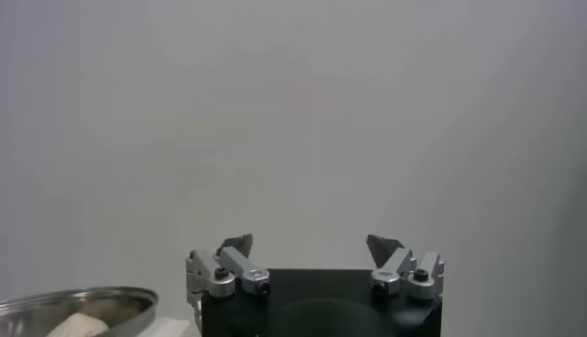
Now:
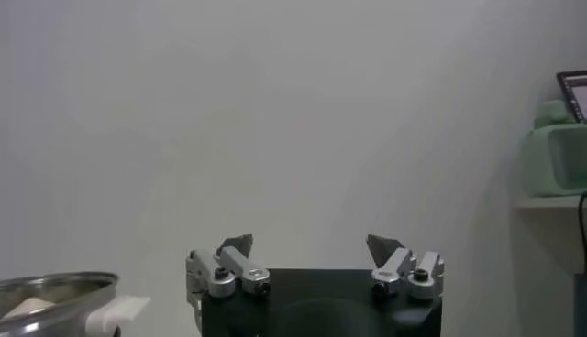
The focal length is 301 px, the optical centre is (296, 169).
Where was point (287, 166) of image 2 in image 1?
[329, 172]
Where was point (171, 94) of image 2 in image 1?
[206, 99]
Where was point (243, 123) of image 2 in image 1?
[281, 127]
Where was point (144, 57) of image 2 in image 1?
[179, 62]
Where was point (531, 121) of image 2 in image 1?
out of view
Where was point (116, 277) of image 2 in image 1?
[155, 296]
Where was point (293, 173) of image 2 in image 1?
[336, 180]
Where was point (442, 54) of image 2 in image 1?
[506, 41]
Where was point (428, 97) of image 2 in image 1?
[490, 91]
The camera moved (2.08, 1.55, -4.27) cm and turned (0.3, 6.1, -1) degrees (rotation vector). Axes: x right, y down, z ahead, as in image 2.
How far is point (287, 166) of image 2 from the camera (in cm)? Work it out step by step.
Match in image 1: (329, 172)
Lens distortion: small
With the camera's turn undone = (329, 172) rotated by (-0.3, -6.1, 1) degrees = (297, 174)
Disparity in x = 297 - 287 = 10 px
Pixels from centre = 297 - 296 = 1 px
Depth = (focal length · move right - pixels from centre · move ahead) / disparity = (301 · 2.08 - 1 · (-4.27)) / 10 = (626.08 - (-4.27)) / 10 = 630.35 / 10 = 63.0 cm
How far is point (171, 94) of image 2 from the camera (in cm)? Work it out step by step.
Match in image 1: (206, 99)
Lens distortion: small
With the camera's turn undone = (206, 99) rotated by (-0.3, -6.1, 1) degrees = (171, 96)
Disparity in y = 96 - 94 = 2 px, too small to triangulate
Depth by eye ≈ 65.8 cm
